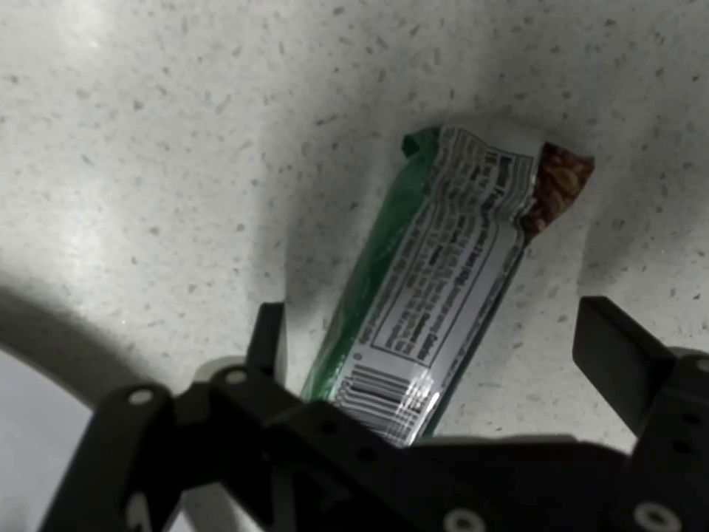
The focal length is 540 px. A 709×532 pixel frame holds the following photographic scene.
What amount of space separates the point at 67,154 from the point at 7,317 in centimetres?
5.5

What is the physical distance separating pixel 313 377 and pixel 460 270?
0.06m

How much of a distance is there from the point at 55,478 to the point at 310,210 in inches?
4.82

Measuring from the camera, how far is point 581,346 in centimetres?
15.7

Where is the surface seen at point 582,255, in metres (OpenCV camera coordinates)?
(0.073, -0.004, 0.178)

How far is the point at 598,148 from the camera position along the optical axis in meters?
0.17

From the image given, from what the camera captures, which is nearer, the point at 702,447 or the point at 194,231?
the point at 702,447

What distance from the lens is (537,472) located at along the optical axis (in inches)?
3.49

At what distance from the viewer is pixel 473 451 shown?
0.306ft

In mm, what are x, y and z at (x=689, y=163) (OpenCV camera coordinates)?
(104, -32, 173)

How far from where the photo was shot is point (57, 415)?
0.16 m

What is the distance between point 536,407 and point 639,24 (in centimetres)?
12.6

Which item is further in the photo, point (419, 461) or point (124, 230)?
point (124, 230)

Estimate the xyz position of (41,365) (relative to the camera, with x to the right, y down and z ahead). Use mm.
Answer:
(-99, 32, 167)

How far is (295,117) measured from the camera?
6.08 inches

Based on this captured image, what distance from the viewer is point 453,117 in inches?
6.30

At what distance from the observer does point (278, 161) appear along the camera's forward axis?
0.517 feet

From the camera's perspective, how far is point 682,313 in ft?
0.62

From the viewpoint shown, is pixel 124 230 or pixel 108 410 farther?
pixel 124 230

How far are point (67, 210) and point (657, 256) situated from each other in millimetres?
186

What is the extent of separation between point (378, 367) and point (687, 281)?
111mm
